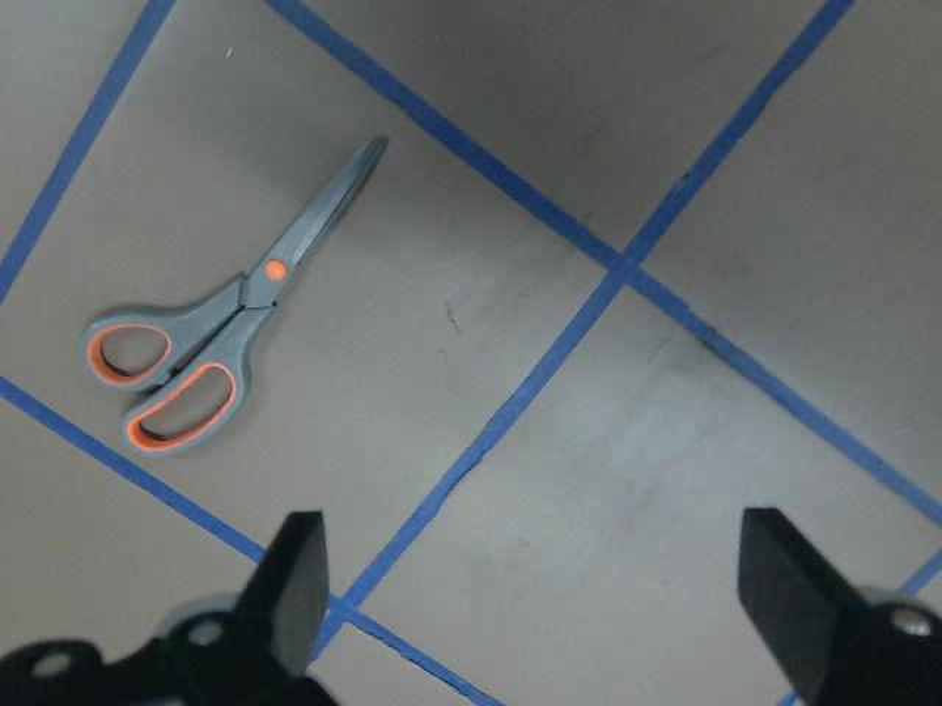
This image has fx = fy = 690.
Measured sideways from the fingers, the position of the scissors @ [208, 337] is 0.148 m to the left.
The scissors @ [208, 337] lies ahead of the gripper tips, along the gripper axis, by 0.175 m.
